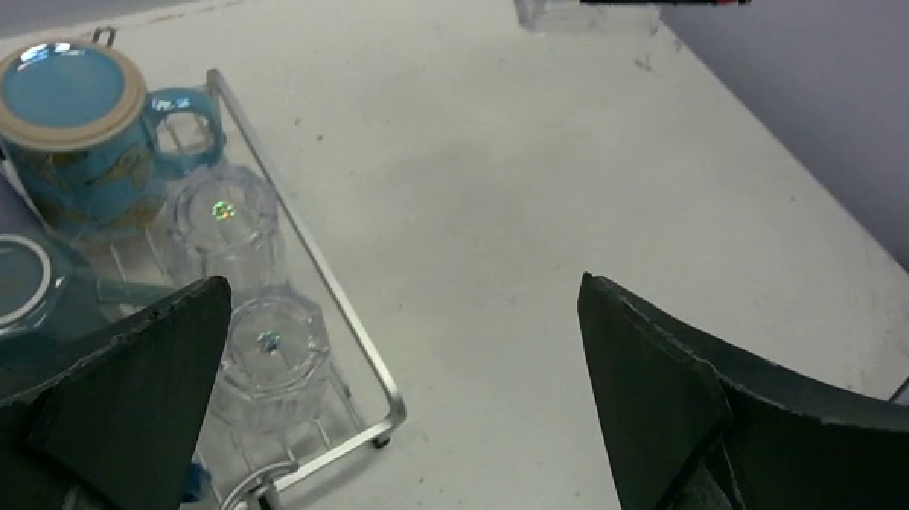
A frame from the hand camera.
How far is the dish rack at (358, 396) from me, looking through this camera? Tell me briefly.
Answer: 44.7 centimeters, roughly.
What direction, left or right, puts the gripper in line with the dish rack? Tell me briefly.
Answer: Left, no doubt.
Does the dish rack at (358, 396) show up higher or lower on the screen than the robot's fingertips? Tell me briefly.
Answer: The dish rack at (358, 396) is lower in the image.
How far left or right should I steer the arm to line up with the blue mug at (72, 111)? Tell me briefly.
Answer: About 19.0 centimeters left, I think.
